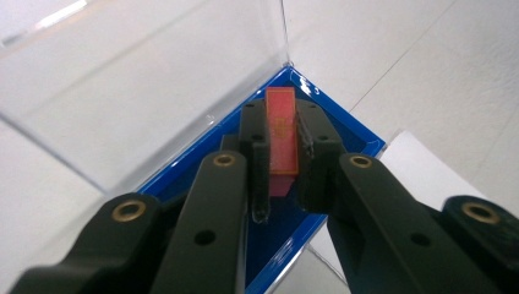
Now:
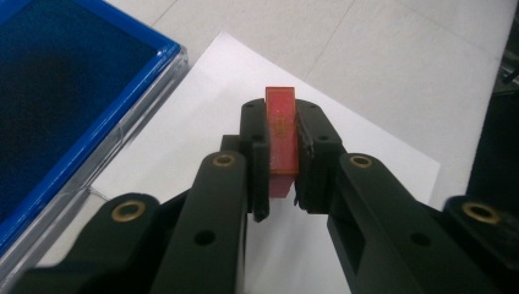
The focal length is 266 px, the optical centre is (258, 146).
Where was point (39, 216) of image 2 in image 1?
[287, 264]
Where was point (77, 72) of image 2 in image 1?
hidden
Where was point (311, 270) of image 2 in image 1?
out of view
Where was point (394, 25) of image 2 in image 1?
out of view
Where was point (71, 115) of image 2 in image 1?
hidden
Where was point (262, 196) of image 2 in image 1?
on the gripper
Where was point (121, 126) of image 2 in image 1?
hidden
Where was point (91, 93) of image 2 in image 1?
hidden
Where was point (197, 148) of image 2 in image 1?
hidden
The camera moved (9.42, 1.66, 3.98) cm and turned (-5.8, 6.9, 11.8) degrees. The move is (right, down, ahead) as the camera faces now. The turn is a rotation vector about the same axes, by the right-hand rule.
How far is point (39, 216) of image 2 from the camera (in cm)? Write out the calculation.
Same point in image 1: (287, 264)
Lens distortion: small
With the camera's turn undone = (287, 264) rotated by (5.8, -6.9, -11.8) degrees = (274, 227)
Shift in x = 274 - 39 = 235 px
Pixels from centre = 274 - 258 = 16 px
Depth = (focal length * move right - pixels from centre * move ahead) / shift = (266 * 9.42 - 16 * 3.98) / 235 = (2505.72 - 63.68) / 235 = 2442.04 / 235 = 10.4 cm
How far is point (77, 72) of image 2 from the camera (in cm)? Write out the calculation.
Same point in image 1: hidden, so can't triangulate
Depth ≈ 12.2 cm
